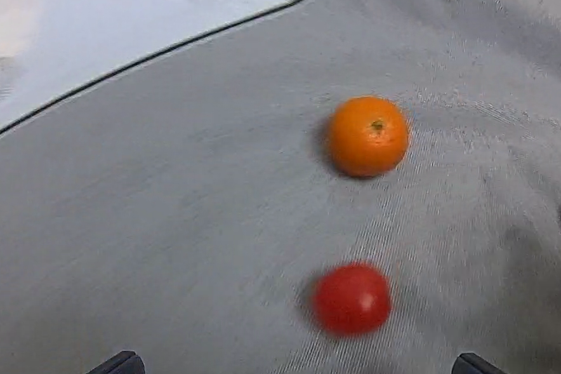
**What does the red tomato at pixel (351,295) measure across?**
Close to 30 millimeters.

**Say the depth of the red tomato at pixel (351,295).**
Depth: 178 millimeters.

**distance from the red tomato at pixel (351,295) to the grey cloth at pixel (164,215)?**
Straight line: 96 millimeters.

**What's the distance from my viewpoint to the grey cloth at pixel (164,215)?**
214 millimeters from the camera.

